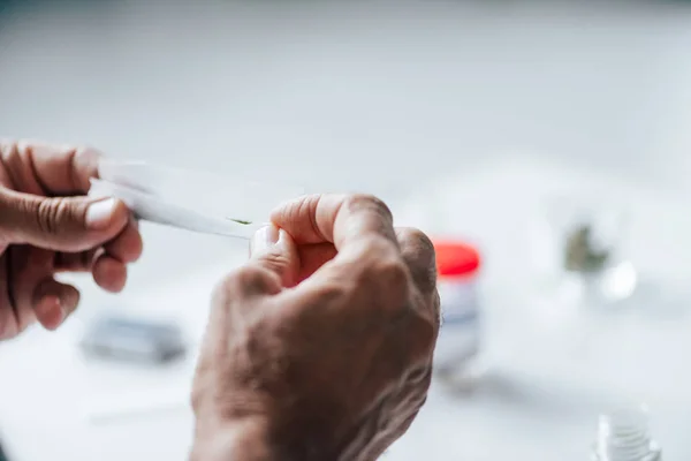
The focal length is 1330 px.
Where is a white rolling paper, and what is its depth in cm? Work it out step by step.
Location: (190, 198)
Opposite edges: (91, 182), (301, 194)
Size in the image = √((301 − 91)² + (194 − 182)²) = 210 px
Real size ≈ 10.6 cm
Distance from the camera = focal length × real size / size in the image = 1330 × 10.6 / 210 = 67.1 cm
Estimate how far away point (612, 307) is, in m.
0.84
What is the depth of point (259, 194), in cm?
65.7
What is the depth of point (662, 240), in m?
0.91
